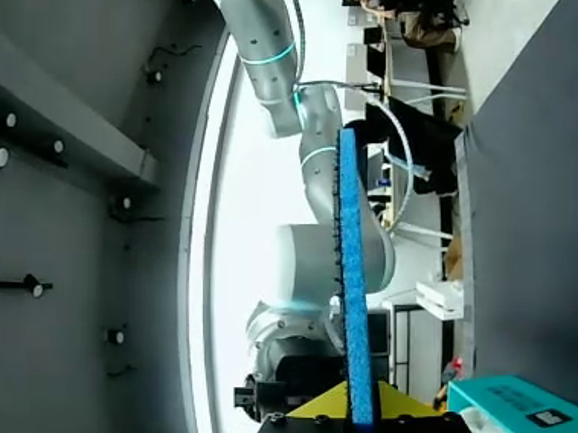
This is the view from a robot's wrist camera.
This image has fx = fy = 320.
1. I'm wondering how far the spot at column 195, row 320 is from the spot at column 290, row 308. In metres, please.
About 2.88 metres apart.
2. Please tell me the depth of the spot at column 173, row 339 as seen from the camera. In metres, please.
Its depth is about 2.89 metres.
3. Which has the larger distance to the camera, the spot at column 430, row 72 or the spot at column 290, row 308?
Probably the spot at column 430, row 72.
4. The spot at column 479, row 89 or the spot at column 154, row 351: which one is farther away from the camera?
The spot at column 154, row 351 is more distant.
